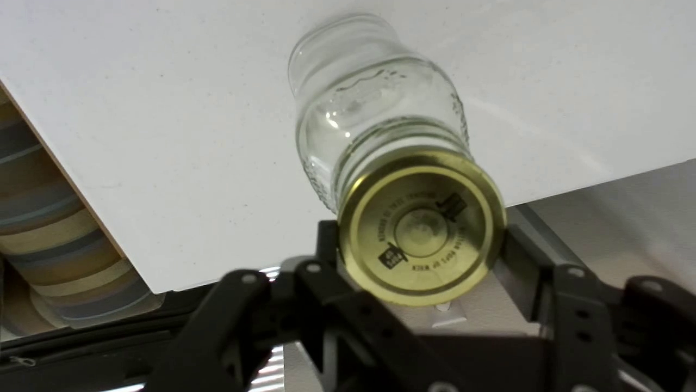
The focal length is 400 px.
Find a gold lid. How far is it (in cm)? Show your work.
Position in the image: (421, 214)
Edges: (342, 206), (500, 246)
Size in the image = √((500 - 342)² + (246 - 206)²) = 163 px
Actual size ≈ 6.3 cm
Depth = focal length × actual size / size in the image = 400 × 6.3 / 163 = 15.5 cm
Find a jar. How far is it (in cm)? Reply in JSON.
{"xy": [395, 175], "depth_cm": 14.5}
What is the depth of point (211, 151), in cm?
32.6
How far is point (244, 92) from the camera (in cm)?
30.3
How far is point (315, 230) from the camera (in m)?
0.390
